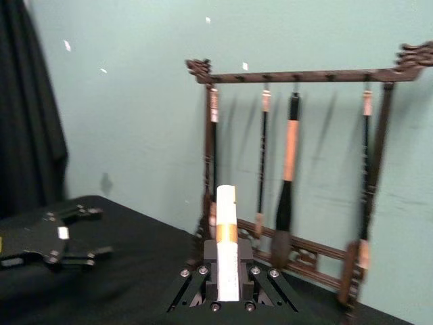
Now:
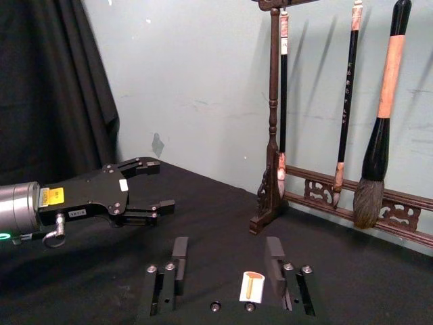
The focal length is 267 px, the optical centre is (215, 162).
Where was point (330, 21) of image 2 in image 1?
[253, 97]
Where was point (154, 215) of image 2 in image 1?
[90, 262]
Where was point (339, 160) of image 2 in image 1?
[257, 212]
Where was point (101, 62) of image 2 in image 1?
[54, 100]
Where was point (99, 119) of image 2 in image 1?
[47, 155]
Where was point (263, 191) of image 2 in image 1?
[198, 235]
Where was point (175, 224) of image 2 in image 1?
[115, 267]
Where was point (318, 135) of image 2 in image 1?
[247, 186]
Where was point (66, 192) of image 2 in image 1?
[4, 241]
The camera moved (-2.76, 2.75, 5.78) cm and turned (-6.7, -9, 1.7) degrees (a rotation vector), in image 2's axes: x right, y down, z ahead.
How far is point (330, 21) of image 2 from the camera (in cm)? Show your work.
Same point in image 1: (253, 97)
Lens distortion: small
Without the rotation = (253, 97) rotated by (6.7, 9, -1.7) degrees = (297, 58)
Disparity in y = 58 - 21 = 37 px
Pixels from centre = 58 - 162 = -104 px
Depth = (focal length * move down - pixels from centre * move ahead) / disparity = (267 * 2.75 - (-104) * 5.78) / 37 = (734.25 - (-601.12)) / 37 = 1335.37 / 37 = 36.1 cm
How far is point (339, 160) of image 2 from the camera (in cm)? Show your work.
Same point in image 1: (257, 212)
Lens distortion: small
Without the rotation = (257, 212) rotated by (6.7, 9, -1.7) degrees = (302, 180)
Disparity in x = 302 - 339 = -37 px
Pixels from centre = 302 - 215 = 87 px
Depth = (focal length * move right - pixels from centre * move ahead) / disparity = (267 * (-2.76) - 87 * 5.78) / (-37) = (-736.92 - 502.86) / (-37) = -1239.78 / (-37) = 33.5 cm
